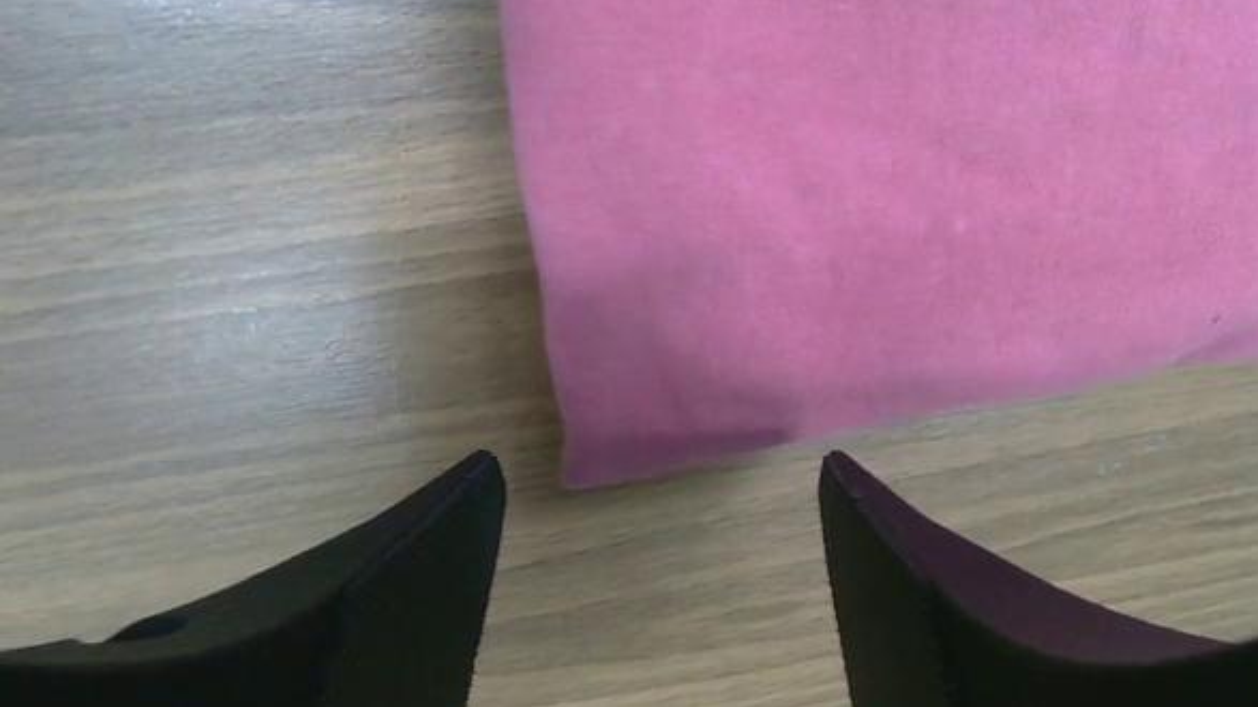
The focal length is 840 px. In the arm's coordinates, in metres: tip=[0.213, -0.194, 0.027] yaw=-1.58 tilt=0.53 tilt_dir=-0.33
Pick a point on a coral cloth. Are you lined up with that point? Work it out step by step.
Coral cloth: pixel (896, 131)
Going straight down, the gripper lands at: (644, 435)
Offset right in the picture: about 0.046 m
Offset up in the picture: about 0.056 m
Picture right, in the arm's axes = (cos(yaw), sin(yaw)) = (cos(-1.58), sin(-1.58)) = (-0.009, -1.000)
Picture up, in the arm's axes = (-sin(yaw), cos(yaw)) = (1.000, -0.009)
Move = offset right * picture right + offset up * picture up = 0.046 * (-0.009, -1.000) + 0.056 * (1.000, -0.009) = (0.056, -0.047) m
New position = tip + move = (0.213, -0.194) + (0.056, -0.047) = (0.269, -0.241) m
Length of the move = sqrt(0.056^2 + (-0.047)^2) = 0.073 m
Lined up (within 0.02 m)? 0.073 >= 0.02, so no
